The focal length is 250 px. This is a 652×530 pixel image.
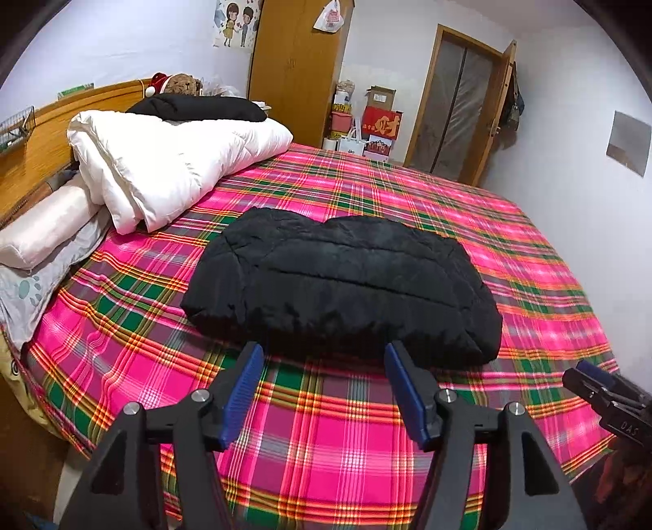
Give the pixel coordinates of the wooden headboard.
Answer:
(41, 147)

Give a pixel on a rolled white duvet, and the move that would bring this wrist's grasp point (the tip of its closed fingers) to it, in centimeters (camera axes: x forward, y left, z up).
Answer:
(171, 163), offset (37.6, 38.7, 33.1)

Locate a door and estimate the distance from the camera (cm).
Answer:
(461, 106), 218.9 cm

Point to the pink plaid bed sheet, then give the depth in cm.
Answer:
[326,428], 27.1 cm

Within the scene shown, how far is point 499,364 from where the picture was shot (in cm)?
36.9

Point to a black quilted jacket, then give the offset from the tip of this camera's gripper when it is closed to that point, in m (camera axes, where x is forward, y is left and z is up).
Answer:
[342,285], offset (0.188, -0.026, 0.027)

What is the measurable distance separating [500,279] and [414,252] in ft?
1.320

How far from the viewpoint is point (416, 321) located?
310mm

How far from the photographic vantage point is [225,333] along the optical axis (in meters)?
0.315

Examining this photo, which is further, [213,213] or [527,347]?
[213,213]

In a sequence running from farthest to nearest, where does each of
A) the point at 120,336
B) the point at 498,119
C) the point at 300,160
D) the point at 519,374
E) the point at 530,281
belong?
the point at 498,119
the point at 300,160
the point at 530,281
the point at 519,374
the point at 120,336

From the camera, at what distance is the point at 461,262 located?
0.407 metres

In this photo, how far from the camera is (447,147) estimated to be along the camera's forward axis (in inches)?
102.73

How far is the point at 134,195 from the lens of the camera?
1.401 ft

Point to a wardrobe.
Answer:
(298,61)

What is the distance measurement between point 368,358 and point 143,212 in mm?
550

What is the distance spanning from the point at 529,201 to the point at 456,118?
155.2 cm

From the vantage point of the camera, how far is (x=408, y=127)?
233.4 centimetres

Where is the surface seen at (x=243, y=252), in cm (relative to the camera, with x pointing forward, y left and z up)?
(35.0, 11.4, 3.9)

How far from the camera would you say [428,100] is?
2.211m

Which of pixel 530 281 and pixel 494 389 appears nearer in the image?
pixel 494 389

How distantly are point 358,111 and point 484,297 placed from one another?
267.6 cm

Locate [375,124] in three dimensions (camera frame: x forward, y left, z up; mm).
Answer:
(2256, -560, 1652)
